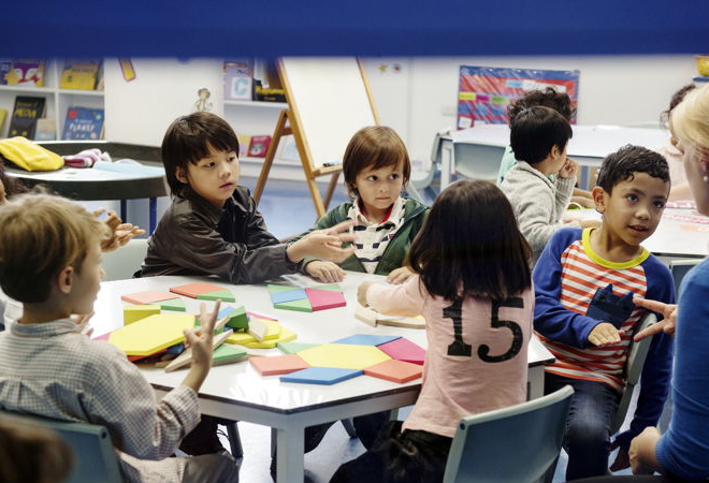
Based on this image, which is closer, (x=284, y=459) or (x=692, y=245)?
(x=284, y=459)

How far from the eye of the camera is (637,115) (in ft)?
23.1

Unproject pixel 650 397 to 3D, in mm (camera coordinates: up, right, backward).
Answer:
(-379, 718, -2031)

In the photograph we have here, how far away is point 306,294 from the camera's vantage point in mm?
2125

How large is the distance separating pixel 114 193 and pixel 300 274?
1.77 m

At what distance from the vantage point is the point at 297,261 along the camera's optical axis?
2224mm

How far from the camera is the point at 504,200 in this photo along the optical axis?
5.53 feet

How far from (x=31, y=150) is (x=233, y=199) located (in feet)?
6.59

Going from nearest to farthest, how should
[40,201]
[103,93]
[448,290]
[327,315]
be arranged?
[40,201]
[448,290]
[327,315]
[103,93]

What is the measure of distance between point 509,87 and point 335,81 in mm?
2935

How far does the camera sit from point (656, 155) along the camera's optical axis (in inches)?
83.7

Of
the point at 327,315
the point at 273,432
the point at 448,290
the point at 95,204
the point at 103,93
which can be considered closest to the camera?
the point at 448,290

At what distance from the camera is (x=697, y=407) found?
4.10 feet

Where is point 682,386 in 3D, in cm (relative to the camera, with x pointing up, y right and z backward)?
(-22, 50, -127)

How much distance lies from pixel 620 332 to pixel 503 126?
3790mm

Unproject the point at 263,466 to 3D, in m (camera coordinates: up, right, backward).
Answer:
(-0.68, -0.27, -2.57)

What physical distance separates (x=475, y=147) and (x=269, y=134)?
13.1ft

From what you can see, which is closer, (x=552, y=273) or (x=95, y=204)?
(x=552, y=273)

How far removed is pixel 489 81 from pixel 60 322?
21.5 ft

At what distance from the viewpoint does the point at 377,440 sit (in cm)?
170

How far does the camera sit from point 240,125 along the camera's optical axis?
8.24 metres

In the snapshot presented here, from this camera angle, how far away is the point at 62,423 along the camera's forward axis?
1340 mm
